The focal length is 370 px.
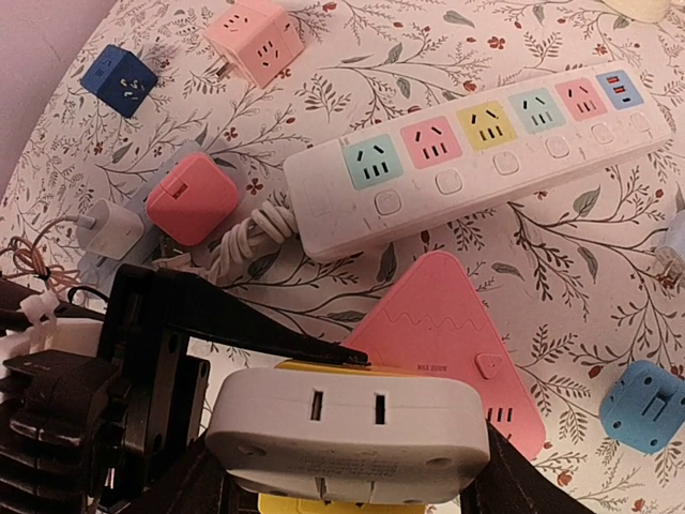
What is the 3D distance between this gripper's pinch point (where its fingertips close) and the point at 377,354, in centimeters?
6.4

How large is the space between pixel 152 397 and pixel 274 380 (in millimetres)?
66

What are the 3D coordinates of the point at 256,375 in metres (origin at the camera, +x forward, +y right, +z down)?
(0.074, -0.019, 0.026)

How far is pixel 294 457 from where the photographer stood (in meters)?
0.069

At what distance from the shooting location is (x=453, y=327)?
157 mm

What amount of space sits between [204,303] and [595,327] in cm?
24.3

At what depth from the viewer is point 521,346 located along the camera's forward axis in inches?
8.65

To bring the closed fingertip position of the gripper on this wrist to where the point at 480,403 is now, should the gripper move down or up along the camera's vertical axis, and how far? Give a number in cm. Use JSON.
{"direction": "up", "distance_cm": 1.9}

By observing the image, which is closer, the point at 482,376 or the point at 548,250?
the point at 482,376

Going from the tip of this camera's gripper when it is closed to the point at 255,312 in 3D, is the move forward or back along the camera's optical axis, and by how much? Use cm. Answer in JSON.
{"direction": "forward", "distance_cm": 3.5}

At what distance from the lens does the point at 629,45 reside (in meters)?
0.239

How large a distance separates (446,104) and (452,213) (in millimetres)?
80

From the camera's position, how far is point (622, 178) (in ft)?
0.731

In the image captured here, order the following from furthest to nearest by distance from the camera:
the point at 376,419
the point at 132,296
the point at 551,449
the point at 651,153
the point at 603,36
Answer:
1. the point at 603,36
2. the point at 651,153
3. the point at 551,449
4. the point at 132,296
5. the point at 376,419

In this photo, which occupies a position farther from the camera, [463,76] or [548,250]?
[463,76]

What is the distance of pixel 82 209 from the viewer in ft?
1.105

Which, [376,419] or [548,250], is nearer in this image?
[376,419]

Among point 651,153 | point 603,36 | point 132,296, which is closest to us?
point 132,296

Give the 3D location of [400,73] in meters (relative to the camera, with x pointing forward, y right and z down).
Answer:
(0.281, 0.048, -0.153)

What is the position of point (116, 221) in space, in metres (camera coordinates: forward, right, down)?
(0.240, -0.173, -0.025)

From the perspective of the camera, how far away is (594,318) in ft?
0.691

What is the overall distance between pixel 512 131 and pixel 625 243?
0.121 meters

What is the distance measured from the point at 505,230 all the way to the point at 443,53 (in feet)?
0.543

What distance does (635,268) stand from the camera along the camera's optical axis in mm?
209

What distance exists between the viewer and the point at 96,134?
14.14 inches

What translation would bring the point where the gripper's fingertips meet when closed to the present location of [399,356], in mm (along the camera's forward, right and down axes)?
(62, 23, -8)

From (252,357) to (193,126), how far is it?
8.77 inches
